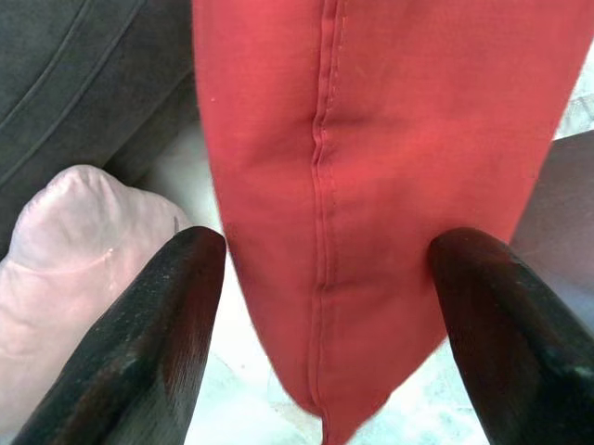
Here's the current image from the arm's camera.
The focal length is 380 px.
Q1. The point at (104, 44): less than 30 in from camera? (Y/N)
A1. Y.

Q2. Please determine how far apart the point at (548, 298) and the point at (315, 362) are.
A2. My estimate is 2.5 in.

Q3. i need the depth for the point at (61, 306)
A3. Depth: 17.8 in.

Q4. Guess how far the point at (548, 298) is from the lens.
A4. It's 2.6 in away.

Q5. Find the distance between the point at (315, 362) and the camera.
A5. 4.2 in.

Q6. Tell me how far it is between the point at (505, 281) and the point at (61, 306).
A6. Around 20.1 in.

